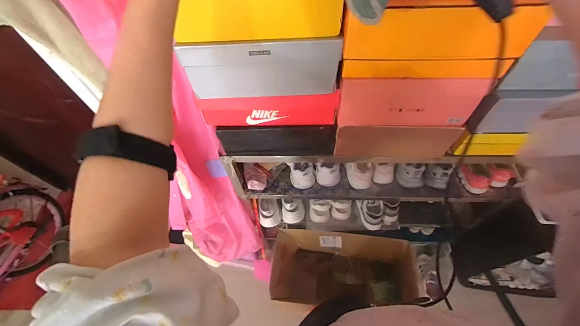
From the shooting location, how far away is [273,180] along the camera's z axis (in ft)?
2.951

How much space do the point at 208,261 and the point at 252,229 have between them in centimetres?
26.1

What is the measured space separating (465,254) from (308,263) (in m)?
0.751

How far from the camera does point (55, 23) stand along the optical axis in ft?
2.056

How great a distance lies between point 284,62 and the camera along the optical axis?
1.577 ft

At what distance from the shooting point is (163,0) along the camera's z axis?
21.5 cm

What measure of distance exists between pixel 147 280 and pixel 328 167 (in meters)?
0.711

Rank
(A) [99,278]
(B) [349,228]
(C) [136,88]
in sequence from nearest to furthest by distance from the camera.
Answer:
(A) [99,278], (C) [136,88], (B) [349,228]

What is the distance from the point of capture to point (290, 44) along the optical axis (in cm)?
45.3

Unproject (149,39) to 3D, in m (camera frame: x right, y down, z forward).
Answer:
(-0.118, -0.104, 0.212)

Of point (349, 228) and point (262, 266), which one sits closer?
point (349, 228)

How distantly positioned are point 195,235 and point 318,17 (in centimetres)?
100.9

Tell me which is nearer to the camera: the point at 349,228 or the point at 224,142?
the point at 224,142

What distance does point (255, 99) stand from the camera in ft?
1.881

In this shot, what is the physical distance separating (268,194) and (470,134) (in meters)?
0.602

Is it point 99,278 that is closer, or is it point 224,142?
point 99,278

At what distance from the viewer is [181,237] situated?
1113 millimetres

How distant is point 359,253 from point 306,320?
0.610m

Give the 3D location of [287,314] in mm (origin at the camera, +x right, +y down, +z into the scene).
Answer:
(-8, 555, 924)

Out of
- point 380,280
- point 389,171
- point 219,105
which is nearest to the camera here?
point 219,105

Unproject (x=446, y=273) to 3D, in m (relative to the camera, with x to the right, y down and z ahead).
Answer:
(0.801, 0.565, 1.298)

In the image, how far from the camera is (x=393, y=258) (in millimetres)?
1079

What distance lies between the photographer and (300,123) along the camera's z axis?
2.029 ft
